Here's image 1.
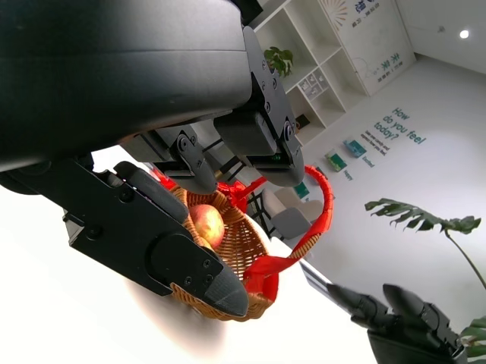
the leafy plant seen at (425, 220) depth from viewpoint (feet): 5.3
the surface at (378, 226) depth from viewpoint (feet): 9.4
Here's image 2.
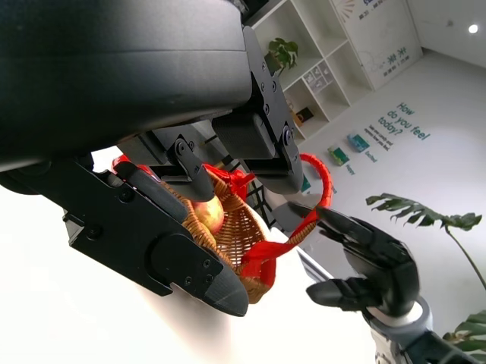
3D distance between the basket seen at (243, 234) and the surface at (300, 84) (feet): 12.3
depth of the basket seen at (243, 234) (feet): 1.5
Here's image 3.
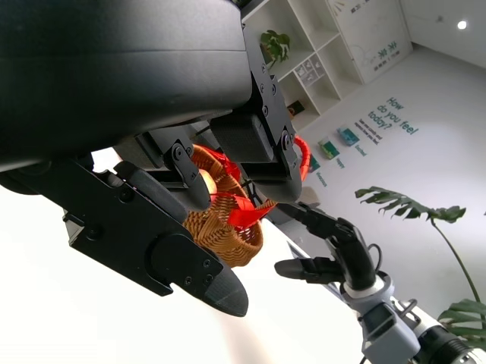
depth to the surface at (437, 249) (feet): 7.9
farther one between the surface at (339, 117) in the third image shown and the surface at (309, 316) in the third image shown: surface at (339, 117) in the third image shown
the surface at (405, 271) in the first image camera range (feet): 8.3
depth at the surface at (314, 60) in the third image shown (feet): 12.1
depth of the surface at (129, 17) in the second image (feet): 0.2
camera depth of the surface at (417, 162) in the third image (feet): 9.5
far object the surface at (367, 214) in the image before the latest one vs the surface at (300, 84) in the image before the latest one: surface at (300, 84) in the image before the latest one
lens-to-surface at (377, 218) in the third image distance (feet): 9.3
